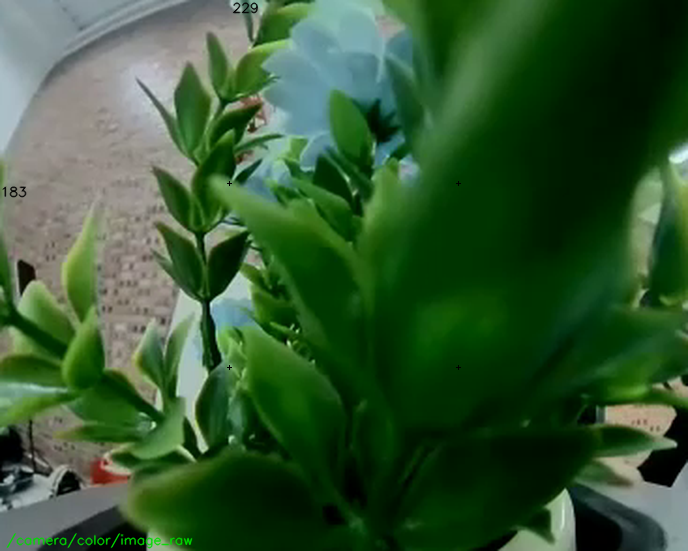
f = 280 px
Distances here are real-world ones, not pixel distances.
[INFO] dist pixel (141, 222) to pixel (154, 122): 0.94 m
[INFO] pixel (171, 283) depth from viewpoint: 1.67 m
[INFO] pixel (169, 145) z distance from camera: 1.98 m
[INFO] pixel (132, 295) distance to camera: 1.68 m
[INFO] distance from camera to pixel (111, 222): 1.86 m
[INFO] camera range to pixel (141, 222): 1.82 m
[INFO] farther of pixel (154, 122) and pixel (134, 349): pixel (154, 122)
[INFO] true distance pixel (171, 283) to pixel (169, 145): 1.13 m
